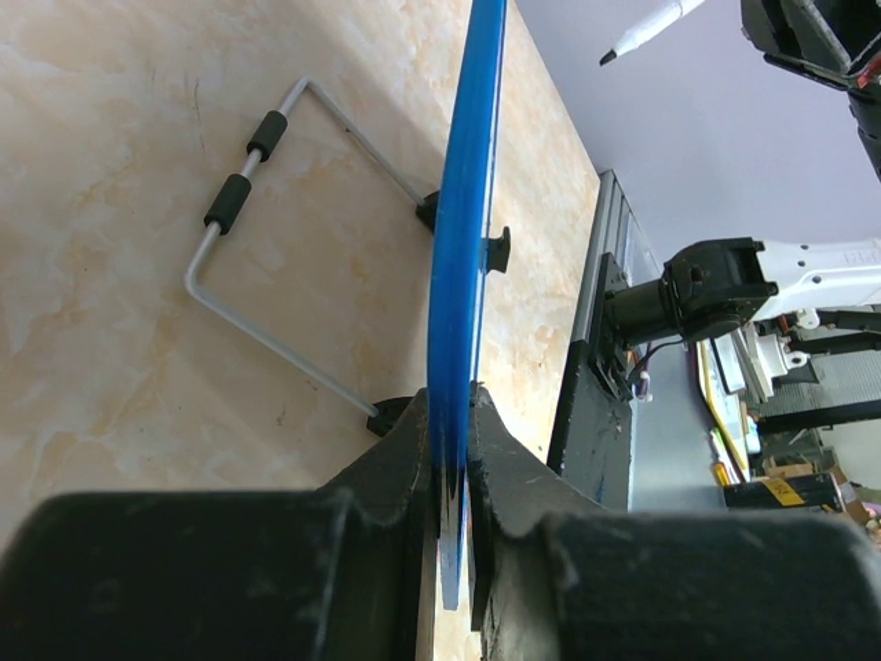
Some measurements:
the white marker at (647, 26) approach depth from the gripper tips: 142 mm
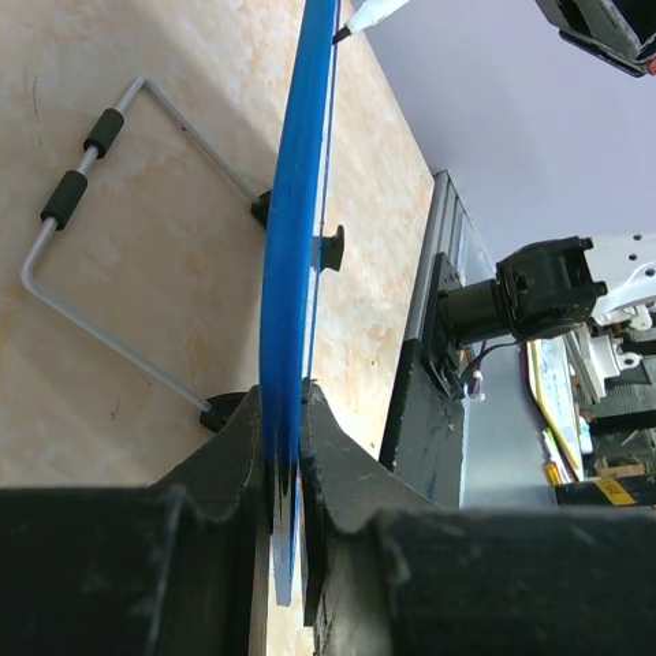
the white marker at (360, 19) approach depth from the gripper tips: 113 mm
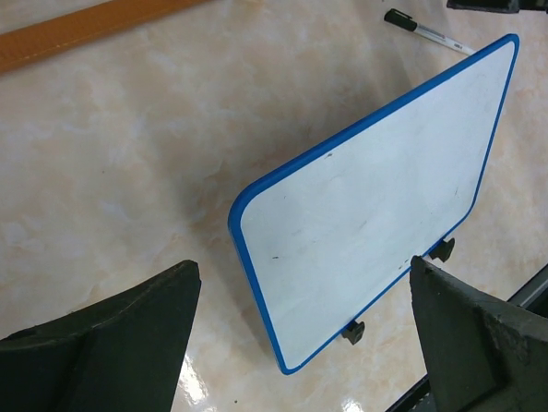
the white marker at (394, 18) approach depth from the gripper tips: 381 mm
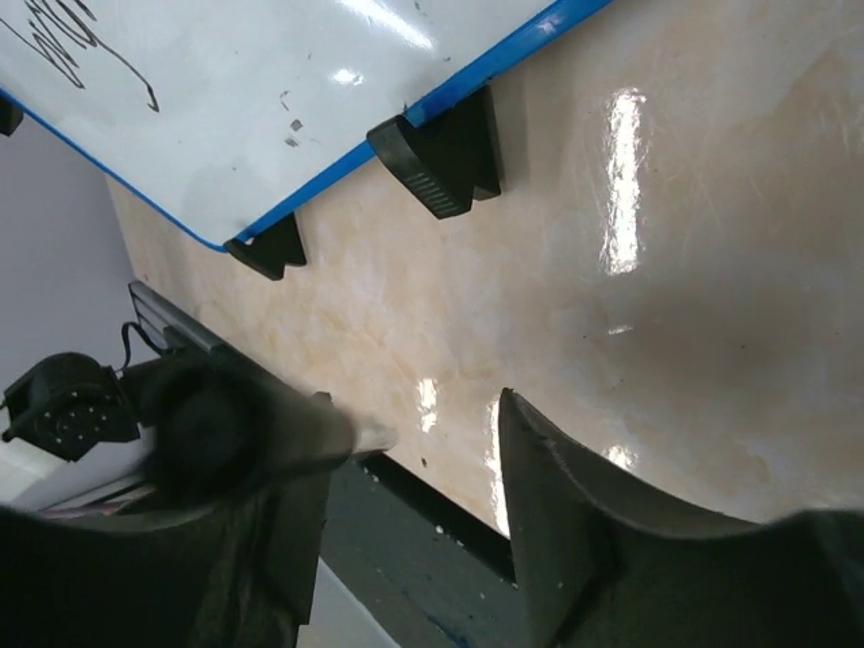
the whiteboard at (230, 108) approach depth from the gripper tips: 97 mm
